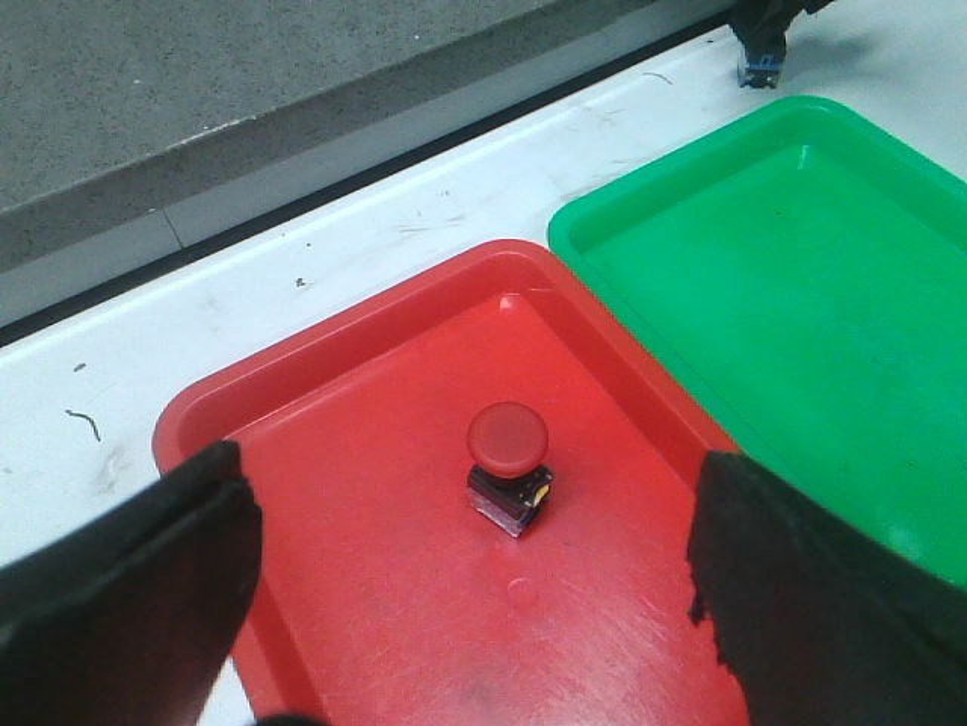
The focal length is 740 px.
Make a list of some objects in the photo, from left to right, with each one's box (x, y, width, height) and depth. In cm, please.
1. red tray: [154, 240, 594, 486]; 37.4 cm
2. green tray: [548, 97, 419, 490]; 49.5 cm

